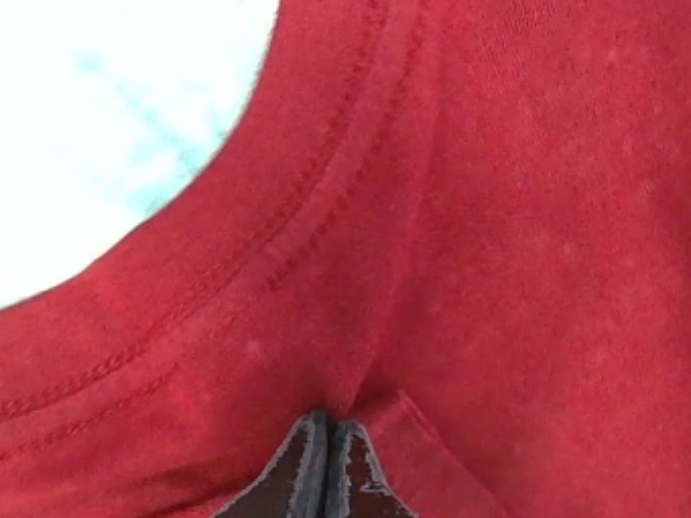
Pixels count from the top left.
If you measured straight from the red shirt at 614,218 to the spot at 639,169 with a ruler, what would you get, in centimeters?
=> 1.0cm.
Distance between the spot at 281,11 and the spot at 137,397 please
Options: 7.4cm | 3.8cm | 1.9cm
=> 7.4cm
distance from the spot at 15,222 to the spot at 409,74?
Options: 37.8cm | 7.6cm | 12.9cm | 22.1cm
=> 7.6cm
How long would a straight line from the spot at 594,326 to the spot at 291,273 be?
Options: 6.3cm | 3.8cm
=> 6.3cm
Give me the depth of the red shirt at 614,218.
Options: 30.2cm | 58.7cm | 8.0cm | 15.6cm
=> 15.6cm
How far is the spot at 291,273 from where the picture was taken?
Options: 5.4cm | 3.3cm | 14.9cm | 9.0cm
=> 14.9cm
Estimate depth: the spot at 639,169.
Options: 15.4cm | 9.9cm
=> 15.4cm
